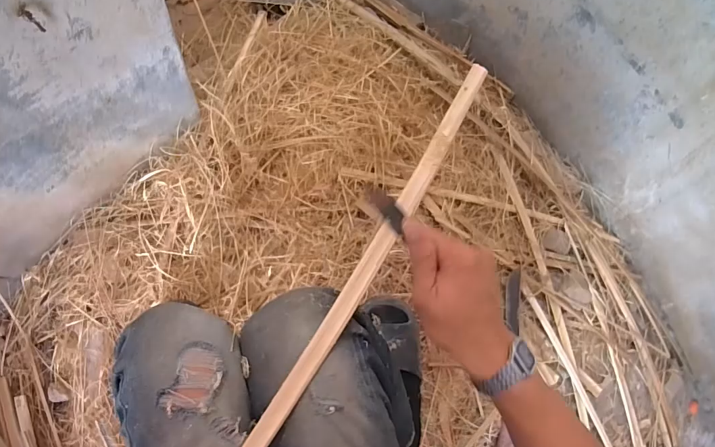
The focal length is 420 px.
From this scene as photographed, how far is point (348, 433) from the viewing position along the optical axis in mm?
316

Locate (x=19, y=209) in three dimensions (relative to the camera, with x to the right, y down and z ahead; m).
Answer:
(-0.618, -0.051, 0.588)

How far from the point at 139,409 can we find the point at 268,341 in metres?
0.12

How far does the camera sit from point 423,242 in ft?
1.12

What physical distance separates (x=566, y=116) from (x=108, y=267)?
1087mm

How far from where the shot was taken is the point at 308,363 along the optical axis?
311 mm

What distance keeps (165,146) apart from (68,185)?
0.22m

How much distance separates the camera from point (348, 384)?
1.081 feet

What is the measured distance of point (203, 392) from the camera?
0.927 feet

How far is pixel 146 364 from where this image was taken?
28.2 centimetres

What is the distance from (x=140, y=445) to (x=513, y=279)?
75.2 centimetres

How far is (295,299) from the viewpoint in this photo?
0.35m

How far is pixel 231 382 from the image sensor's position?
0.31m

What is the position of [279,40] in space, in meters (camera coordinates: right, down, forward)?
(-0.167, -0.431, 0.898)

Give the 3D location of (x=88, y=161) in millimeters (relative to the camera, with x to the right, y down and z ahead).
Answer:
(-497, -135, 665)

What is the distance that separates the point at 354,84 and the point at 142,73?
45.9cm

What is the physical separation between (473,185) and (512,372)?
0.64 metres

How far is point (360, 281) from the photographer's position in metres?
0.34
